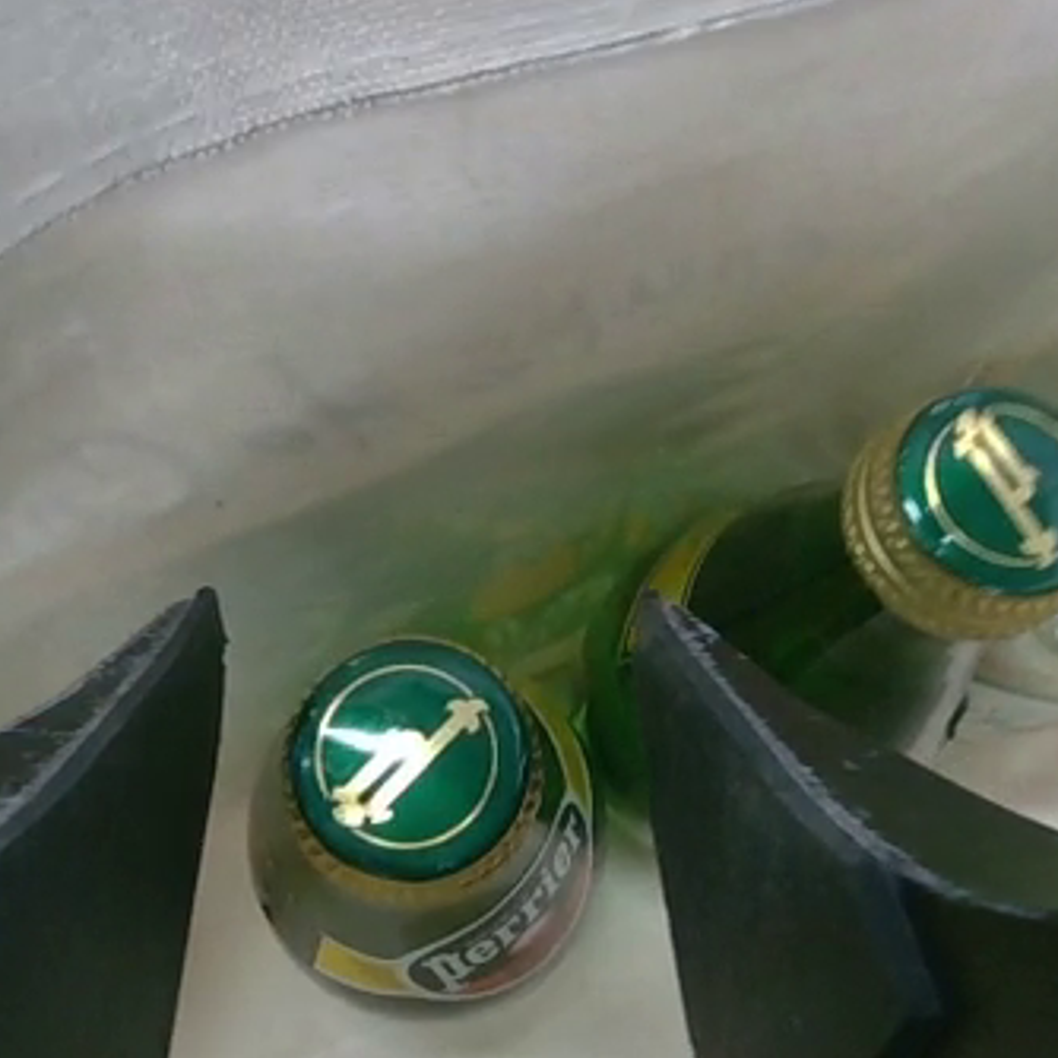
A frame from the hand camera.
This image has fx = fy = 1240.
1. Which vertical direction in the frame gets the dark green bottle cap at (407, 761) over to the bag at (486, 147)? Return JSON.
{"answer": "up"}
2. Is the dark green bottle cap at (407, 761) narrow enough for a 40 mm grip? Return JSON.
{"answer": true}
